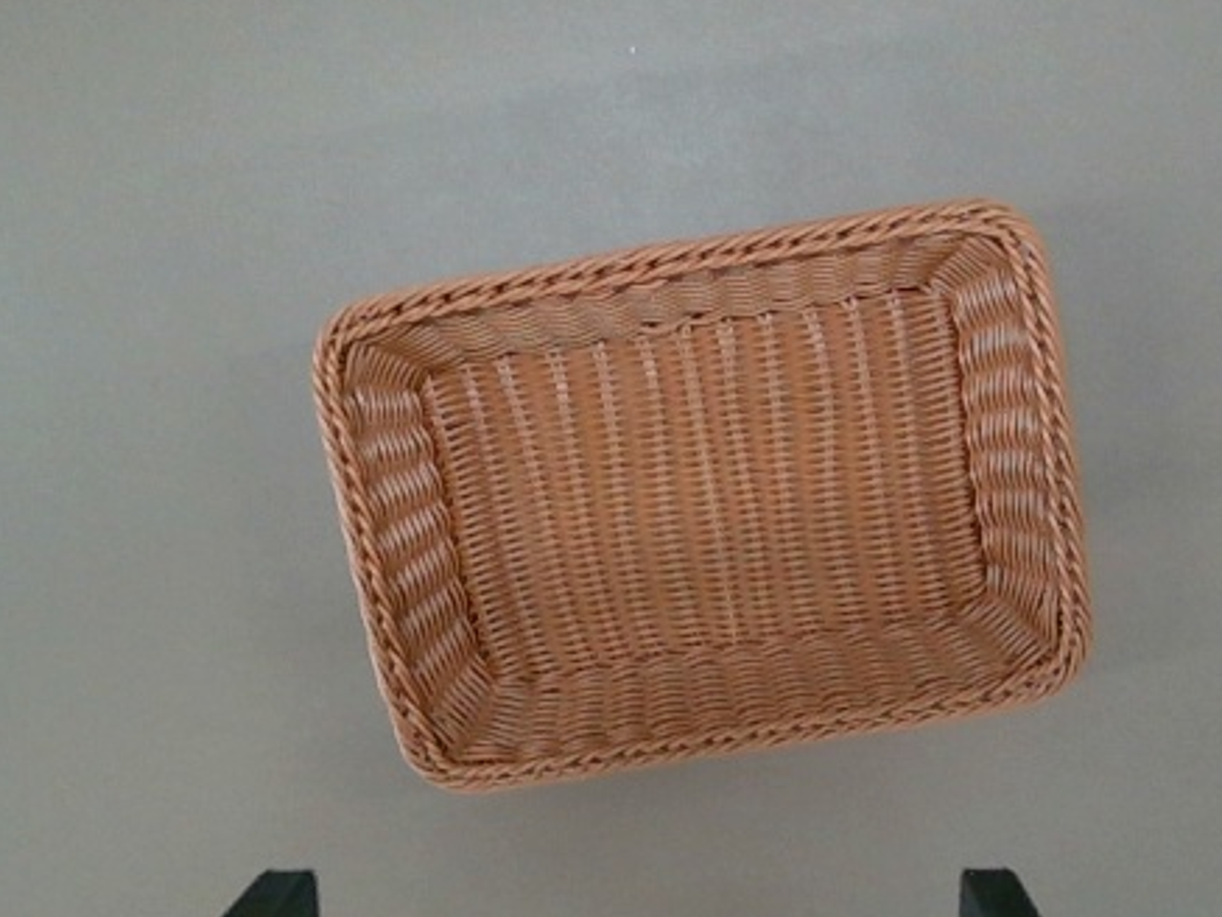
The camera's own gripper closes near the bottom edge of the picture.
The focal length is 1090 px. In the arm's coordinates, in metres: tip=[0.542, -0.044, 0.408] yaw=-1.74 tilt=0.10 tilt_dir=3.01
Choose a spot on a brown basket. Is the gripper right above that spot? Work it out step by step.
Brown basket: at (722, 493)
Spot straight below the gripper: (687, 459)
Offset right in the image ≈ 0.017 m
Offset up in the image ≈ -0.017 m
Image right, in the arm's axes = (cos(yaw), sin(yaw)) = (cos(-1.74), sin(-1.74)) = (-0.168, -0.986)
Image up, in the arm's axes = (-sin(yaw), cos(yaw)) = (0.986, -0.168)
Move = offset right × image right + offset up × image up = 0.017 × (-0.168, -0.986) + (-0.017) × (0.986, -0.168) = (-0.020, -0.014) m
Goal = tip + move = (0.542, -0.044) + (-0.020, -0.014) = (0.522, -0.058) m
Distance to move = √((-0.020)² + (-0.014)²) = 0.024 m
Lined up (within 0.02 m)? 0.024 ≥ 0.02, so no
